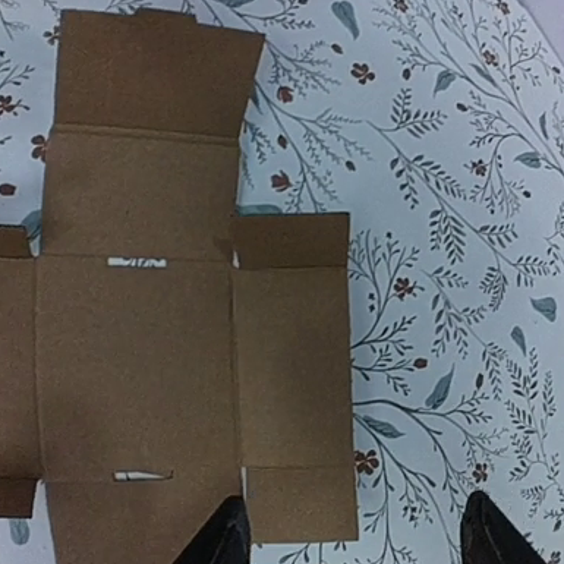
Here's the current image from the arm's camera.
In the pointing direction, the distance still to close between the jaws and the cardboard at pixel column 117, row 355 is 0.119 m.
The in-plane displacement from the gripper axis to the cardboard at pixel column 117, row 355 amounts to 0.112 m to the left and 0.047 m down.
